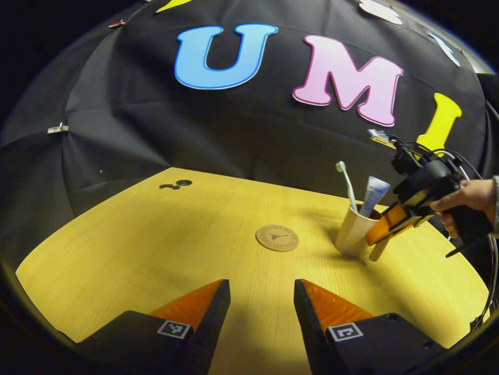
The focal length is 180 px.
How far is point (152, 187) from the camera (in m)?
0.505
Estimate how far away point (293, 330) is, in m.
0.177
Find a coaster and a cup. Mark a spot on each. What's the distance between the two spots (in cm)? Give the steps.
Coaster: at (278, 238), depth ≈ 38.1 cm
Cup: at (353, 236), depth ≈ 33.1 cm
Offset in the image plane ≈ 14.9 cm
Depth offset = 38.1 - 33.1 = 5.0 cm
Total distance = √(offset in the image plane² + depth offset²) = √(14.9² + 5.0²) = 15.7 cm
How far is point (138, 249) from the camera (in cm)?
26.0
